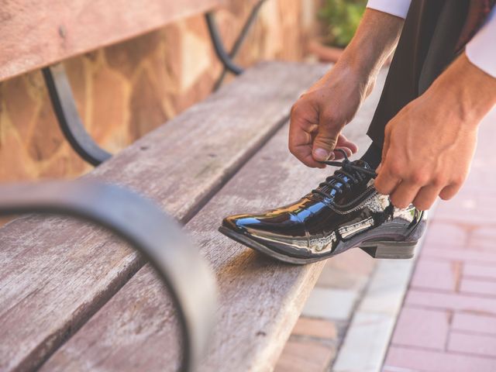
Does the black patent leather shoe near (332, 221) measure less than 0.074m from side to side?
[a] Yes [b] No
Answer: b
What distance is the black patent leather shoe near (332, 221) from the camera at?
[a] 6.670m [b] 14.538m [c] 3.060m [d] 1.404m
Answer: d
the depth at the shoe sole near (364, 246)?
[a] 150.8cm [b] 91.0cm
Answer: a
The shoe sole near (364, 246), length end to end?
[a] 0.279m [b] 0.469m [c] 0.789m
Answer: a
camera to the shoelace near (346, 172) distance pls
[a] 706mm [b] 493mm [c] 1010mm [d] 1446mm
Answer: d
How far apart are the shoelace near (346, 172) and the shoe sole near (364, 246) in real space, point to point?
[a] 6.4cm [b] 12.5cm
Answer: b
